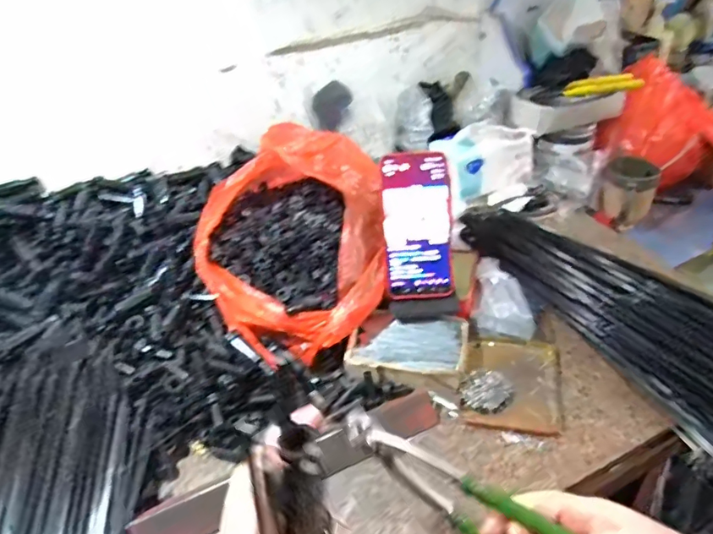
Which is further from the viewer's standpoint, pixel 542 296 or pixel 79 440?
pixel 542 296

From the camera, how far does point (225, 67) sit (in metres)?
0.78

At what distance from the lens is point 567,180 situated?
81.8 cm

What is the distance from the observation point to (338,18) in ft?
2.59

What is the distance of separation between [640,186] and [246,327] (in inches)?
26.37

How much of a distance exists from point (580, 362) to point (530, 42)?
2.227 ft

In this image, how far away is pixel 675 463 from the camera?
1.527 feet

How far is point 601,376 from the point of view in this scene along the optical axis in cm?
54.1

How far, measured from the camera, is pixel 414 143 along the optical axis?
81.8 centimetres

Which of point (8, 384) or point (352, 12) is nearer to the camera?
point (8, 384)

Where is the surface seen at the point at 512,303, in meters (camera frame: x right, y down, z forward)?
(0.181, 0.043, 0.569)

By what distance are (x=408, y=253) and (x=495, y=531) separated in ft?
1.03

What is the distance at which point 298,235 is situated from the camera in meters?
0.61

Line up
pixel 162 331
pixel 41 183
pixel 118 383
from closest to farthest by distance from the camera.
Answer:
pixel 118 383
pixel 162 331
pixel 41 183

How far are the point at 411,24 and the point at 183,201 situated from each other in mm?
488

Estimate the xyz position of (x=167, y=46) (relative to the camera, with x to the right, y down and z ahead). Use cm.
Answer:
(-27.3, -32.3, 76.1)

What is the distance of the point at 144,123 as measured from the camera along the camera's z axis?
2.616 feet

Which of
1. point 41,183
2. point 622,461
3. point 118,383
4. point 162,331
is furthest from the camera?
point 41,183

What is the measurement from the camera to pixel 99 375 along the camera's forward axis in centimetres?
53.9

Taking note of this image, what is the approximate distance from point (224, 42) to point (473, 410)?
628mm

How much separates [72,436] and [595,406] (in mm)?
515

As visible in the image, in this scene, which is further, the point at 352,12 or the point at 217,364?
the point at 352,12

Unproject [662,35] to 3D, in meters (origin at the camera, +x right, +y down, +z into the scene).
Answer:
(0.642, -0.485, 1.006)
